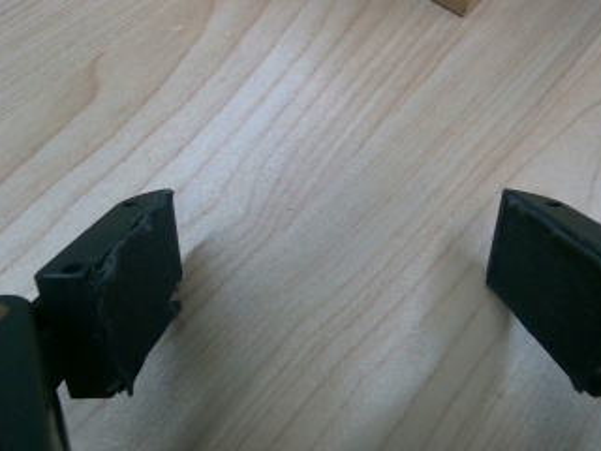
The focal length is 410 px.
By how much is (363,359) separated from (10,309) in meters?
0.069

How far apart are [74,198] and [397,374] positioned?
0.094 meters

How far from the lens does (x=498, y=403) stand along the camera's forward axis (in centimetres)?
8.9

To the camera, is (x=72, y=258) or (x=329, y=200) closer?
(x=72, y=258)

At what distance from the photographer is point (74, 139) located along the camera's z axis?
118 millimetres

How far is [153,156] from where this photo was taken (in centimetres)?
11.5

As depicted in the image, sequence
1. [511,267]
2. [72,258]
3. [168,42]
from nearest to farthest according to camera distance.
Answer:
[72,258] → [511,267] → [168,42]

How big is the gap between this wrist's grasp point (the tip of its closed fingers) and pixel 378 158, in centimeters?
2.4

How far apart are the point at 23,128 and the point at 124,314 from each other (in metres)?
0.087

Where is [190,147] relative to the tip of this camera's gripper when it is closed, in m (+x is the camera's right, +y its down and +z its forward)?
(-0.043, -0.024, 0.005)

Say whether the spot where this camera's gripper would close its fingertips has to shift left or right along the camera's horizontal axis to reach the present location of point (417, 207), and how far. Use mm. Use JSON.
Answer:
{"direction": "right", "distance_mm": 20}

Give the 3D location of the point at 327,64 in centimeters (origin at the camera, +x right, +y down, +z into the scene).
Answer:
(0.9, -5.1, 12.8)

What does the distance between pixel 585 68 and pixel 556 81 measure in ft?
0.039

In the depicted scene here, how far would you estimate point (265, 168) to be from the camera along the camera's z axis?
114 mm

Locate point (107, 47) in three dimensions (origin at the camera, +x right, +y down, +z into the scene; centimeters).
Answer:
(-6.2, -5.7, 13.2)

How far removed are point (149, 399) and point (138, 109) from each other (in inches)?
3.19

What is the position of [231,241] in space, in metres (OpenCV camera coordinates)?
(-0.018, 0.004, 0.105)

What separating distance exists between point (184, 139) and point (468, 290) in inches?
3.41

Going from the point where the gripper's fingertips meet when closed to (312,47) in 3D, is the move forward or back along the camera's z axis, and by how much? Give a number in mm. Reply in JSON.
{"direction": "forward", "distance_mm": 20}

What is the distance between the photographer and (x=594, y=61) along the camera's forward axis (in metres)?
0.129

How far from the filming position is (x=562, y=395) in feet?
0.295

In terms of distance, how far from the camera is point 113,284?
0.208 feet

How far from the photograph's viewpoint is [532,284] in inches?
3.16

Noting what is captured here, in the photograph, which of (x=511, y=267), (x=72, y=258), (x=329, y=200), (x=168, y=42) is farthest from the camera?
(x=168, y=42)

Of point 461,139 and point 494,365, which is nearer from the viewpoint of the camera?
point 494,365

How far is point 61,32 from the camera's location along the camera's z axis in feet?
0.443

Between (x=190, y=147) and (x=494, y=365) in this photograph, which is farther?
(x=190, y=147)
